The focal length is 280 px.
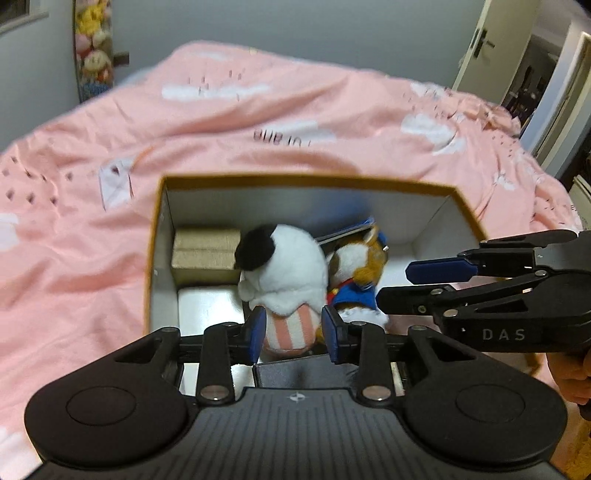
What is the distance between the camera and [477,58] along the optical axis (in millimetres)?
1249

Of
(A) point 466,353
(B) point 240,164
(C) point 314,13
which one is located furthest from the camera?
(C) point 314,13

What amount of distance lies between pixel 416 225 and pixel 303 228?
0.14m

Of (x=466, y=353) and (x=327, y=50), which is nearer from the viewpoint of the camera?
(x=466, y=353)

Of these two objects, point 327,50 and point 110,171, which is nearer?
point 110,171

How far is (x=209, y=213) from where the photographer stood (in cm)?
22.6

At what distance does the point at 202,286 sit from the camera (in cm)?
22.9

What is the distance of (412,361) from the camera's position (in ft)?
0.27

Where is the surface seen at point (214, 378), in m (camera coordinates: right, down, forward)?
(-0.022, 0.035, 0.066)

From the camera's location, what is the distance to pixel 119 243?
0.764 feet

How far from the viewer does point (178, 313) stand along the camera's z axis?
21.5 centimetres

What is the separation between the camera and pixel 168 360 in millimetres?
73

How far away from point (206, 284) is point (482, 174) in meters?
0.64

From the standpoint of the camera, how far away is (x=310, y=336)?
0.20m

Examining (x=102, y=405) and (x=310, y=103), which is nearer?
(x=102, y=405)

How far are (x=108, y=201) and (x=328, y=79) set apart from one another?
17.82 inches

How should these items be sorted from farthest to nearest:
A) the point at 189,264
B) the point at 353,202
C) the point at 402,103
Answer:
the point at 402,103 > the point at 353,202 > the point at 189,264

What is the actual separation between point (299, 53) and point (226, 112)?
4.854 feet

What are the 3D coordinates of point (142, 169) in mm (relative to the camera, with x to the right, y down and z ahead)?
(-194, -98, 298)

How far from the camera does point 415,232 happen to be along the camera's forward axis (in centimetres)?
32.7

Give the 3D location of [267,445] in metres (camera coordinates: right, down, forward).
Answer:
(-0.006, 0.039, 0.044)

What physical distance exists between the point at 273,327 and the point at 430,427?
6.58 inches

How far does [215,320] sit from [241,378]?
5.3 cm
